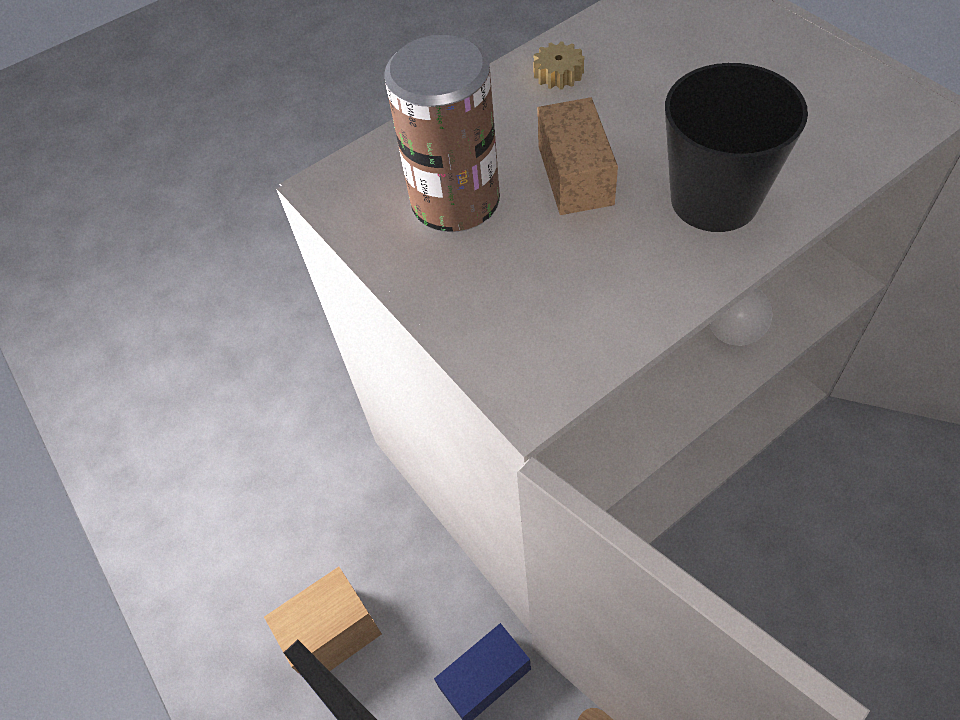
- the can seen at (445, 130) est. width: 6.3cm
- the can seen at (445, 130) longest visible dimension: 13.1cm
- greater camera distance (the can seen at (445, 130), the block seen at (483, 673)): The block
